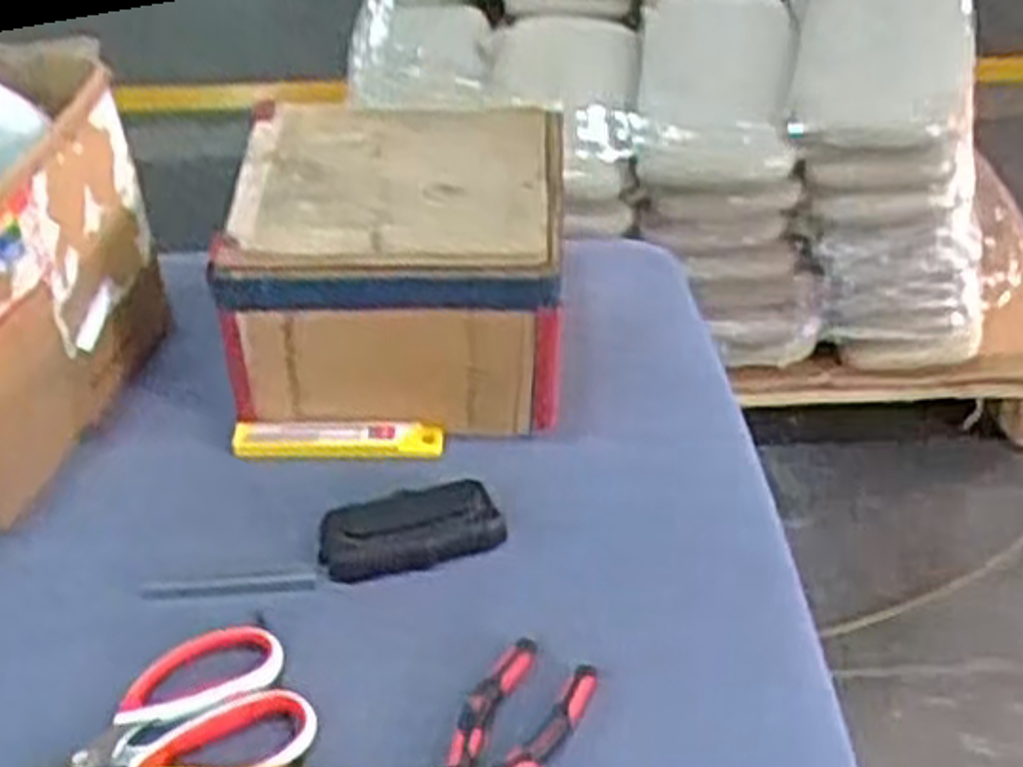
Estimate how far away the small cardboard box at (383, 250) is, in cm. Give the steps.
Edge pixels: (206, 270), (562, 270)
True span across the line of sight ~ 24.1 cm
Span in the image = 562 - 206 = 356 px
Focal length ~ 1370 px
Depth = focal length * true span / span in the image = 1370 * 24.1 / 356 = 92.7 cm
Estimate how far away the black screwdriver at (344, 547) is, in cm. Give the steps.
Edge pixels: (140, 591), (508, 523)
True span across the line of sight ~ 21.8 cm
Span in the image = sqrt((508 - 140)**2 + (591 - 523)**2) = 374 px
Depth = focal length * true span / span in the image = 1370 * 21.8 / 374 = 79.9 cm
